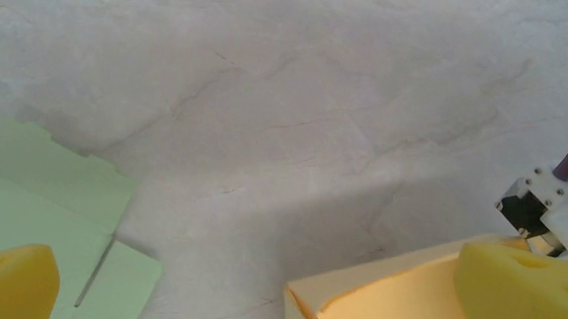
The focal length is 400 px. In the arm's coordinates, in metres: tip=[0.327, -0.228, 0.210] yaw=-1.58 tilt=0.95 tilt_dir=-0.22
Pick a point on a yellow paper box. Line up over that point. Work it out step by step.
Yellow paper box: at (394, 306)
Going straight down, the gripper lands at: (171, 296)
Offset right in the picture ≈ 0.122 m
Offset up in the picture ≈ -0.007 m
Picture right, in the arm's axes = (cos(yaw), sin(yaw)) = (cos(-1.58), sin(-1.58)) = (-0.009, -1.000)
Picture up, in the arm's axes = (-sin(yaw), cos(yaw)) = (1.000, -0.009)
Move = offset right × picture right + offset up × picture up = 0.122 × (-0.009, -1.000) + (-0.007) × (1.000, -0.009) = (-0.008, -0.122) m
New position = tip + move = (0.327, -0.228) + (-0.008, -0.122) = (0.319, -0.350) m
Distance to move = √((-0.008)² + (-0.122)²) = 0.122 m
Already lined up (within 0.02 m)? 0.122 ≥ 0.02, so no
